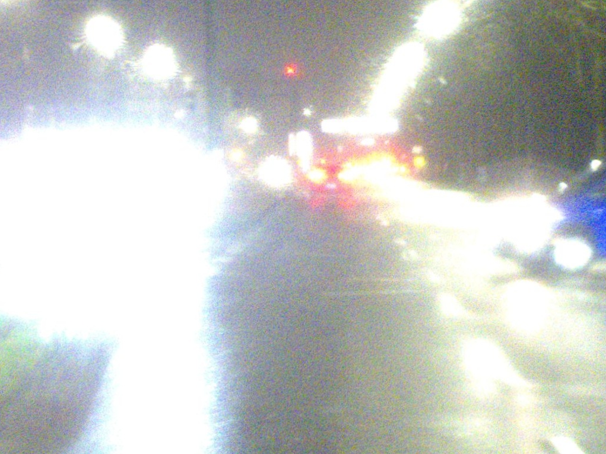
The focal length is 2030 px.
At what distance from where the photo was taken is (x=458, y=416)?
499 inches

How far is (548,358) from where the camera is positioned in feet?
53.3

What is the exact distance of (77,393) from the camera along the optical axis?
538 inches

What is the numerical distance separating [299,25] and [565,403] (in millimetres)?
29505

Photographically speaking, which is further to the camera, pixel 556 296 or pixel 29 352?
pixel 556 296

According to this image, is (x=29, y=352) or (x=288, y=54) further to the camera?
(x=288, y=54)

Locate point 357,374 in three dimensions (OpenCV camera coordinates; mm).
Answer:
(398, 1071, 14838)

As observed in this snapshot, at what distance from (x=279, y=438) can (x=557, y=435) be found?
1590 millimetres

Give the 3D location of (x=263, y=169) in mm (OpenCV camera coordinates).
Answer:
(-824, -1184, 42311)

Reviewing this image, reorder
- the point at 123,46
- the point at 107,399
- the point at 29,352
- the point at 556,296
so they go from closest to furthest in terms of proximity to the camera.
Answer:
1. the point at 107,399
2. the point at 29,352
3. the point at 556,296
4. the point at 123,46

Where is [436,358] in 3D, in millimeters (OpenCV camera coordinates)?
(1059, 1038, 16154)

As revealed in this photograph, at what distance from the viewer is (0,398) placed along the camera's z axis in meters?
12.2

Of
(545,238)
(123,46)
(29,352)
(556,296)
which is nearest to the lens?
(29,352)

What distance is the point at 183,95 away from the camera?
42210 millimetres

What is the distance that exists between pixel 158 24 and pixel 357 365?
2680cm

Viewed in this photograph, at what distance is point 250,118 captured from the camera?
4227 cm

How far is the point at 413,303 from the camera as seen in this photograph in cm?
2184

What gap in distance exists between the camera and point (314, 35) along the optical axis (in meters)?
42.1

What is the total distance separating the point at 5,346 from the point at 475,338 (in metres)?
5.29

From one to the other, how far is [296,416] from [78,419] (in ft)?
4.40

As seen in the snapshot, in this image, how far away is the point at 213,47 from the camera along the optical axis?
138 feet

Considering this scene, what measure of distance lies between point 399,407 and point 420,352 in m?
3.90

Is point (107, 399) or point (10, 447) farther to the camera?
point (107, 399)
